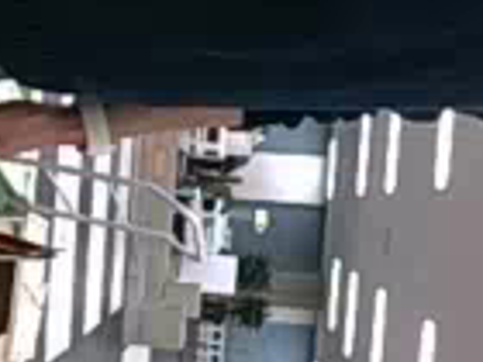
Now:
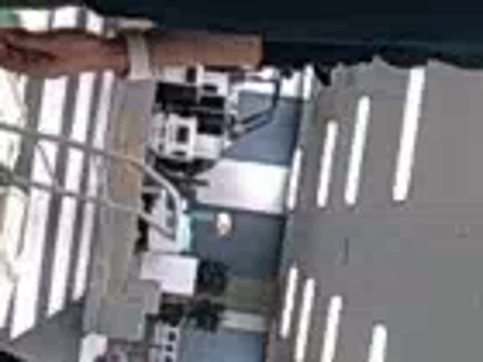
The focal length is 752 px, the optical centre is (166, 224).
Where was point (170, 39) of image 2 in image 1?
[133, 112]
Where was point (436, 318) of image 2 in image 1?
out of view
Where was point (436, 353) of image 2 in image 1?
out of view
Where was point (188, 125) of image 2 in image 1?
[218, 124]
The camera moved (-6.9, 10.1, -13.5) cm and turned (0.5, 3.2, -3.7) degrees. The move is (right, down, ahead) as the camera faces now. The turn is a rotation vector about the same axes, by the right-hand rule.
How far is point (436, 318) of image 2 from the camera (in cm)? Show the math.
Same point in image 1: out of view, so can't triangulate
Estimated depth ≈ 510.6 cm
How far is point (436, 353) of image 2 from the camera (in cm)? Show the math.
Same point in image 1: out of view, so can't triangulate
Estimated depth ≈ 499.3 cm
